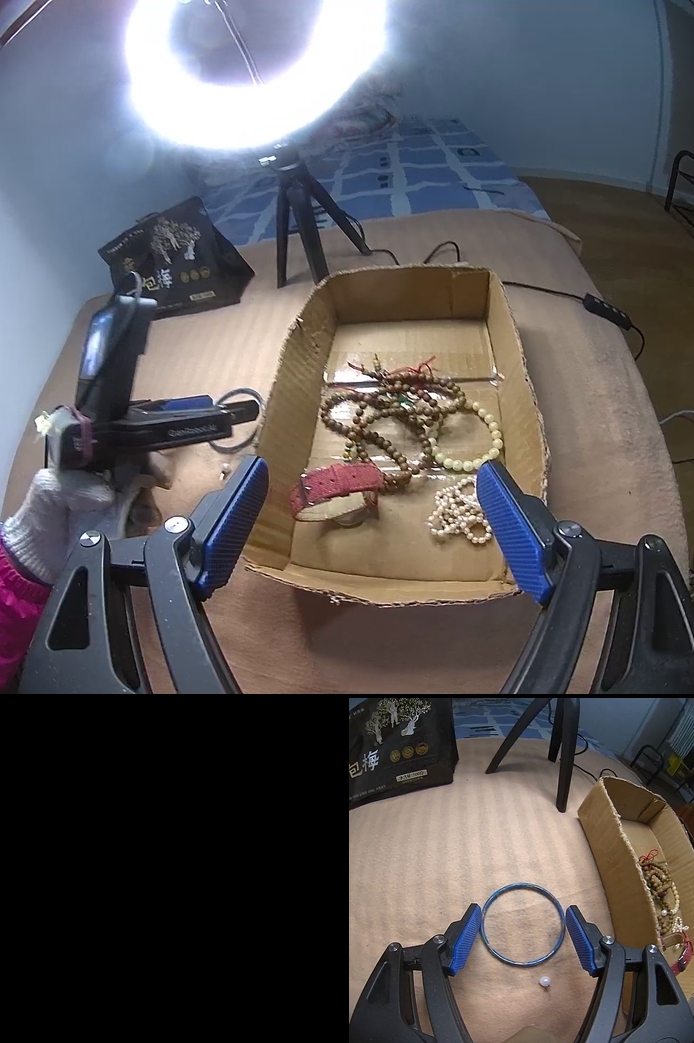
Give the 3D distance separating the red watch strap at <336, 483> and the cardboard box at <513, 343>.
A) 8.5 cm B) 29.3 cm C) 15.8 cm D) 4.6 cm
C
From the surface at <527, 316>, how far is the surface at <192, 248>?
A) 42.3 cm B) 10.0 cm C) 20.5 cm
A
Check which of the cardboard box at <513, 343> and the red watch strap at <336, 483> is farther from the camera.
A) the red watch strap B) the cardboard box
B
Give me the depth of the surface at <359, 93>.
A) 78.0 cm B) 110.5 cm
A
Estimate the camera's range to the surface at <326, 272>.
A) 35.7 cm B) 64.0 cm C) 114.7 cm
A
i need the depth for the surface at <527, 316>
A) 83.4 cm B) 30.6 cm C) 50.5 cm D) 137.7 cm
B
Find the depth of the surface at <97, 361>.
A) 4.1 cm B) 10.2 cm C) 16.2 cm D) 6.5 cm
C
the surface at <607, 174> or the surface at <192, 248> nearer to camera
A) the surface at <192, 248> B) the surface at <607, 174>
A
